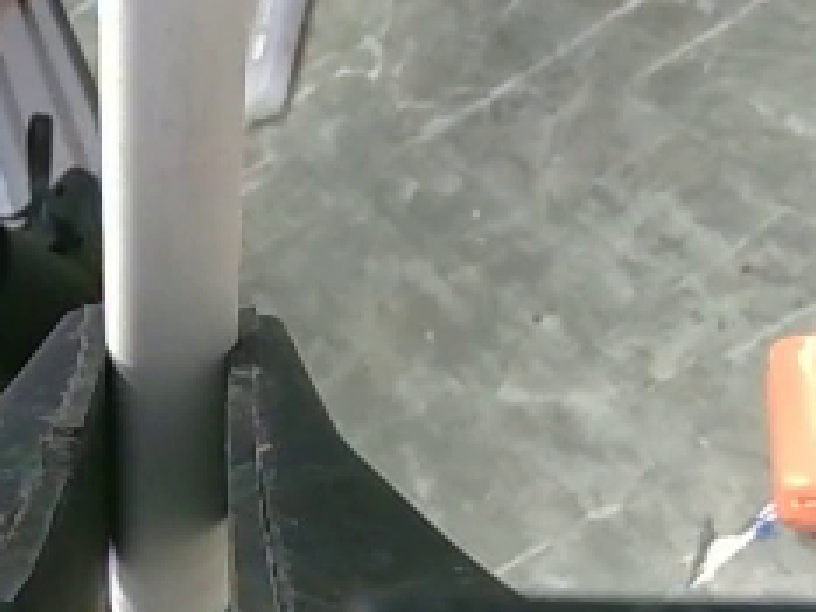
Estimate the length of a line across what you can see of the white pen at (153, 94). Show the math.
True size ≈ 1.2 cm
Edges: (99, 94), (239, 94)
Size in the image = 239 - 99 = 140 px
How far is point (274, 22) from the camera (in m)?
0.581
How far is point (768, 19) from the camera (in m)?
0.412
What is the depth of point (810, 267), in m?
0.365
